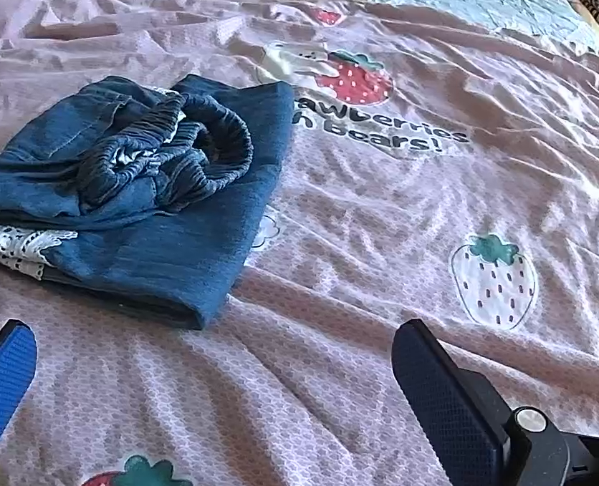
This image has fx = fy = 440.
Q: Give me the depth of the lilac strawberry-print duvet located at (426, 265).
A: 25.2 cm.
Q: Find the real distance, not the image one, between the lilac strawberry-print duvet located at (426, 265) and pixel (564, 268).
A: 9.9 cm.
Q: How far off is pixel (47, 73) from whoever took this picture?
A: 42.1 cm.
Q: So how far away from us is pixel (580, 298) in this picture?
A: 23.2 cm.
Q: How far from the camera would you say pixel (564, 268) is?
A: 25.0 cm.
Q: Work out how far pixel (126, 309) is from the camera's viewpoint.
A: 22.0 cm.
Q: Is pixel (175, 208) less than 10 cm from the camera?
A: No.
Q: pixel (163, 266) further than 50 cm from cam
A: No.
